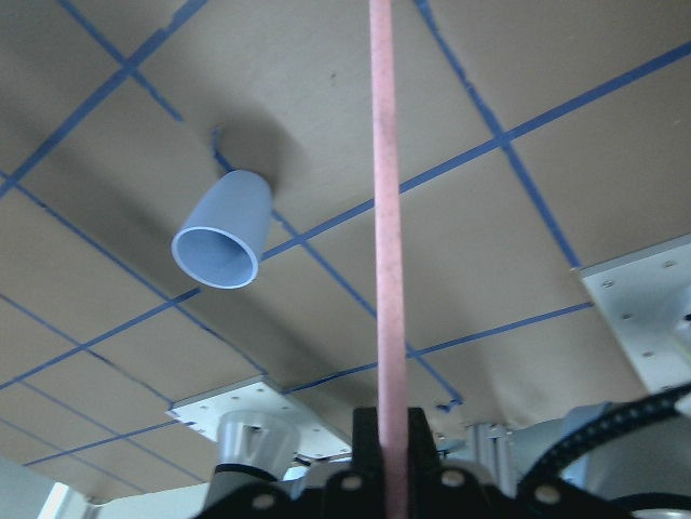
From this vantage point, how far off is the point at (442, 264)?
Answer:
Approximately 0.57 meters.
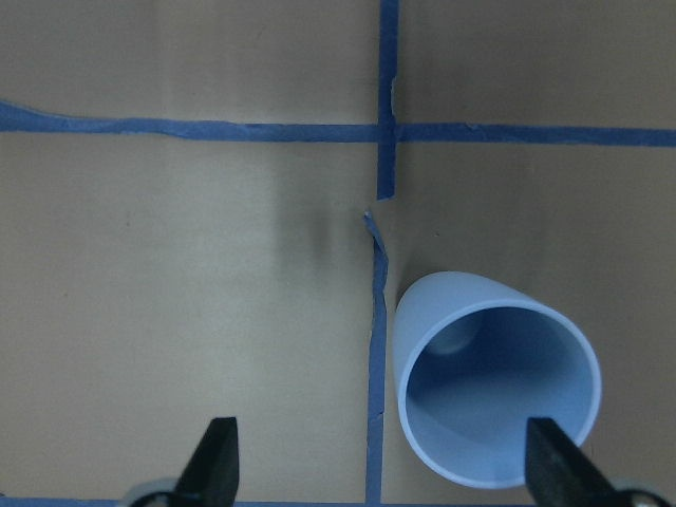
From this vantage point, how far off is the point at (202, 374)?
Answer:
Approximately 0.30 meters.
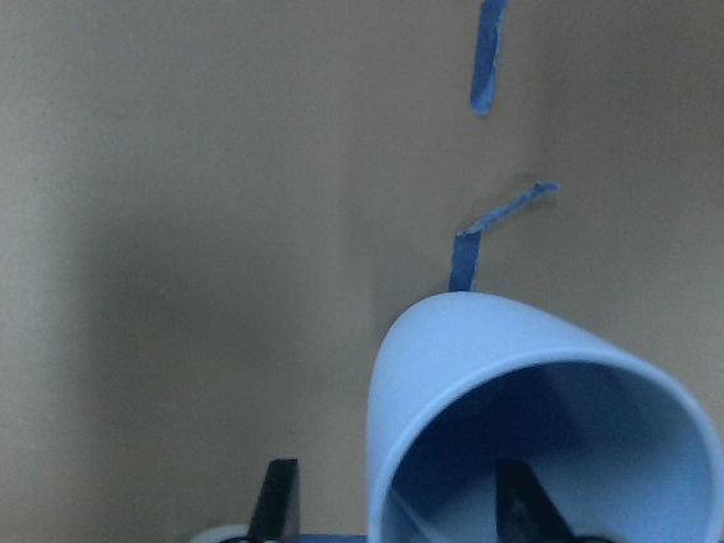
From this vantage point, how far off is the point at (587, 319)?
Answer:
Approximately 0.23 meters.
